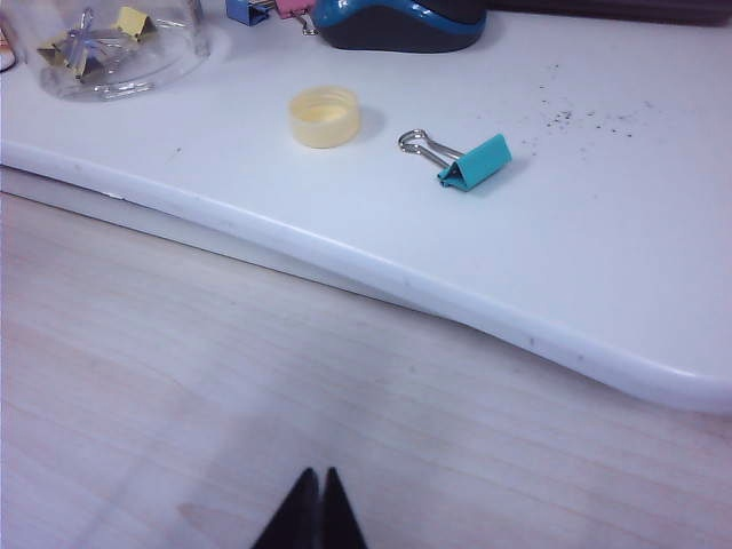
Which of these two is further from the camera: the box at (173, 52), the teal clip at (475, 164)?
the box
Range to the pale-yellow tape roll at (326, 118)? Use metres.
0.243m
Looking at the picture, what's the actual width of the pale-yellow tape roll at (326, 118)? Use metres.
0.032m
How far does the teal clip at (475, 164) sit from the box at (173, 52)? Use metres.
0.179m
